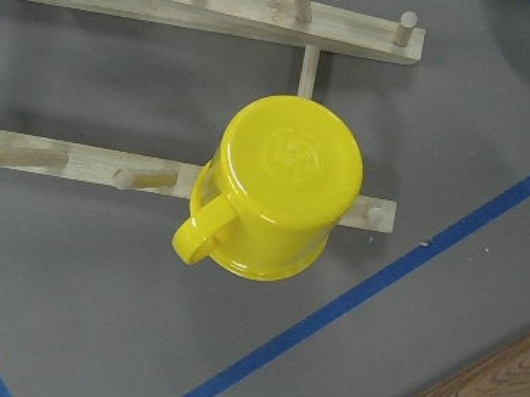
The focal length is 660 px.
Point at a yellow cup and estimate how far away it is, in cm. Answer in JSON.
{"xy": [278, 185], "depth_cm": 28.8}
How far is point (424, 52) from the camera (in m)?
0.399
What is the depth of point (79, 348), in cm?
40.1
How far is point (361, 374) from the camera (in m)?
0.389
